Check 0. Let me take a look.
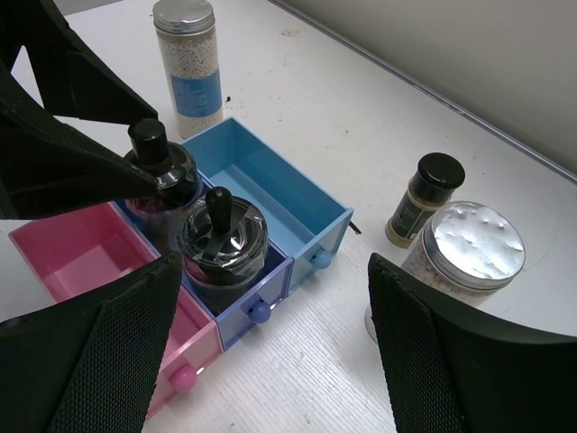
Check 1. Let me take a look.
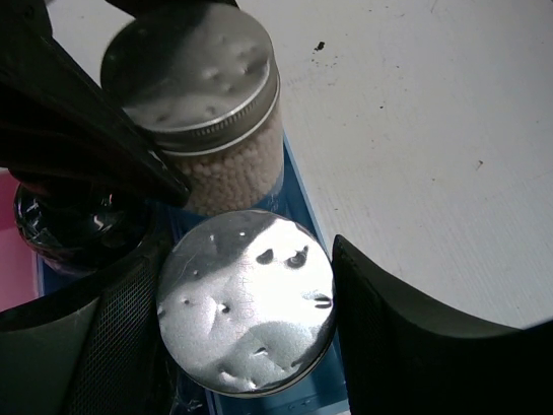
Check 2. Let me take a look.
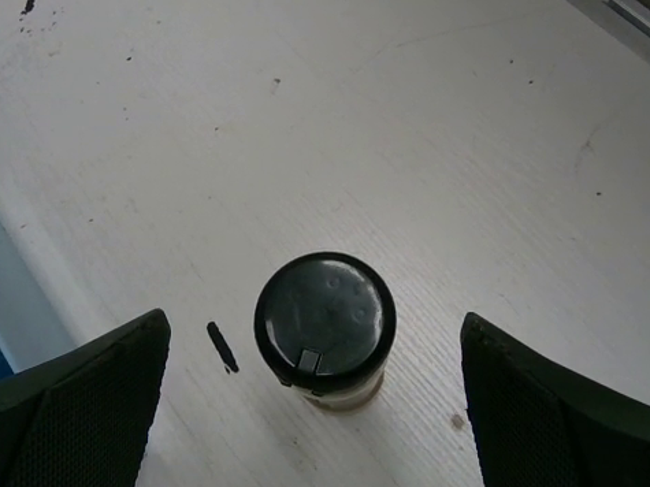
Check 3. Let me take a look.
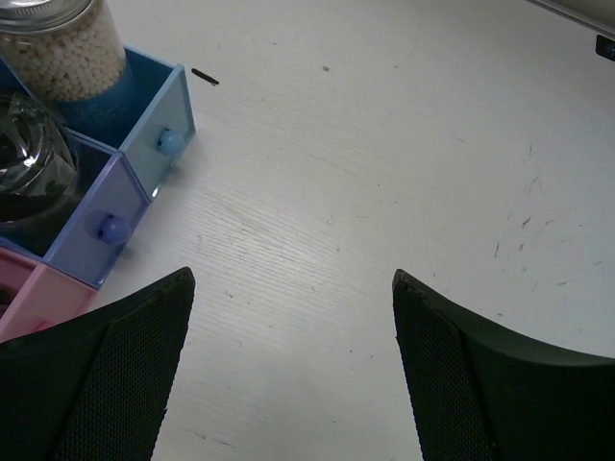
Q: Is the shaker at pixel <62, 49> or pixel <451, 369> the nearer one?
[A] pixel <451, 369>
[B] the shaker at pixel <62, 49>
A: A
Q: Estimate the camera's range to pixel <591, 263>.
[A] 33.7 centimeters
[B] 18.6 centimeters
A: A
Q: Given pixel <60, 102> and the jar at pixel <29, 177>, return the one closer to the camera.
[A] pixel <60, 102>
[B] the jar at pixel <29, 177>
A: B
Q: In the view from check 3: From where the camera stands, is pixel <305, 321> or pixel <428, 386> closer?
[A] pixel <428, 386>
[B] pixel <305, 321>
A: A
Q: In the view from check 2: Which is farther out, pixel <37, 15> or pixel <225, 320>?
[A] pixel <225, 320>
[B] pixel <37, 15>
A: B
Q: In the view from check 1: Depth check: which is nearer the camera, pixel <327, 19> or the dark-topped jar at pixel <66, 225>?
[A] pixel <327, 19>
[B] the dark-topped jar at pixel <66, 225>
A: B
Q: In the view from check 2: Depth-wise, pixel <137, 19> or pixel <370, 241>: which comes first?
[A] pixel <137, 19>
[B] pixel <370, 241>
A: B
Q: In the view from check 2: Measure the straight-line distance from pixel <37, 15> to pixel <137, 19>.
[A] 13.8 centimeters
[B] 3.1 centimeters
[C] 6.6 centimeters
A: C
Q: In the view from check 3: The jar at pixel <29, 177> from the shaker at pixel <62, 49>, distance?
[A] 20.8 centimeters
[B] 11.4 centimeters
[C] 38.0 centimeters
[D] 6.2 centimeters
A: D
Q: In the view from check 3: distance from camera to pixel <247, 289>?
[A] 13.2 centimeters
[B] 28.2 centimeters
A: B
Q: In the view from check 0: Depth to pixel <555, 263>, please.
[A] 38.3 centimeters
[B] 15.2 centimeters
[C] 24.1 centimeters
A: A
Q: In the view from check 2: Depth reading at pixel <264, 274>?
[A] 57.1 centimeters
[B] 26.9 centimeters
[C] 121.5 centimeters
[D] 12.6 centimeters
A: B
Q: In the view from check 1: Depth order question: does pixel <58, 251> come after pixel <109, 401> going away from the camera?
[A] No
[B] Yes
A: B
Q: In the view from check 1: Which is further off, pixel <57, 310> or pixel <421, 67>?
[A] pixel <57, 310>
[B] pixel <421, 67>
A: B
